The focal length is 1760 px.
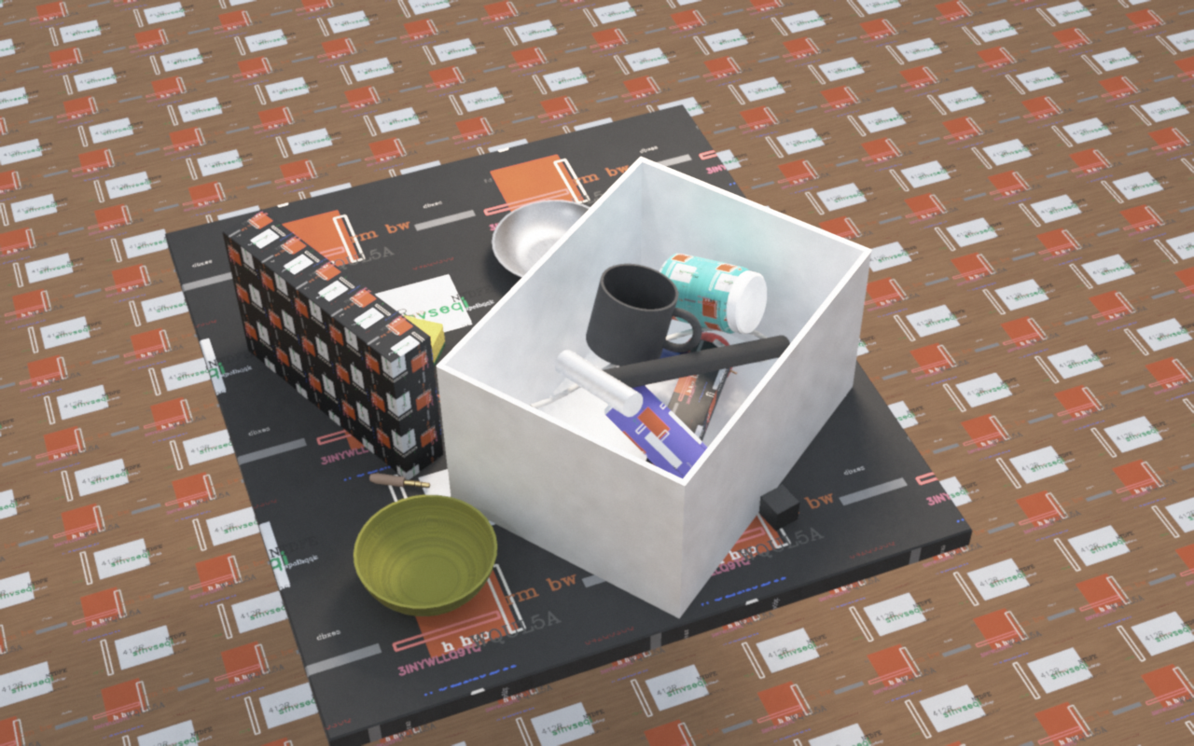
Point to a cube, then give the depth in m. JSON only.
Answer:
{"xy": [779, 507], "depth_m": 1.933}

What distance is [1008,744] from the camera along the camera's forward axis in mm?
2758

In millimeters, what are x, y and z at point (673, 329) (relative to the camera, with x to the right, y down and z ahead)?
(95, -53, 2164)

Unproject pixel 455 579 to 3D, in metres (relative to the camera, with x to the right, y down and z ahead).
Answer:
(-0.153, 0.223, 1.903)

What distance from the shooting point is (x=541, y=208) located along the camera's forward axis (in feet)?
7.501

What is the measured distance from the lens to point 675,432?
1.861 meters

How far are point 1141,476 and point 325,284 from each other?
69.26 inches

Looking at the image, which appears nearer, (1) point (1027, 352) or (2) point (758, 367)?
(2) point (758, 367)

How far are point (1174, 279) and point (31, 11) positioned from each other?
264.7cm

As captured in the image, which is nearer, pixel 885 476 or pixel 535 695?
pixel 885 476

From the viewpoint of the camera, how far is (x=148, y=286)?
11.460 ft

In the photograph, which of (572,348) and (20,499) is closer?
(572,348)

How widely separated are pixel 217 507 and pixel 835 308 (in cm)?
154.2

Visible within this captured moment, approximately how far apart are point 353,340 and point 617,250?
0.359 m

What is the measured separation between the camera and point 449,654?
1841mm

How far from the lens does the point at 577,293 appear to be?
6.696 feet

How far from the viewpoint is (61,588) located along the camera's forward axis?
298.3cm

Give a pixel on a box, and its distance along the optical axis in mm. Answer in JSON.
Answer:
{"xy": [336, 343], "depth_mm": 1941}

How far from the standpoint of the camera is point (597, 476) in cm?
178.5
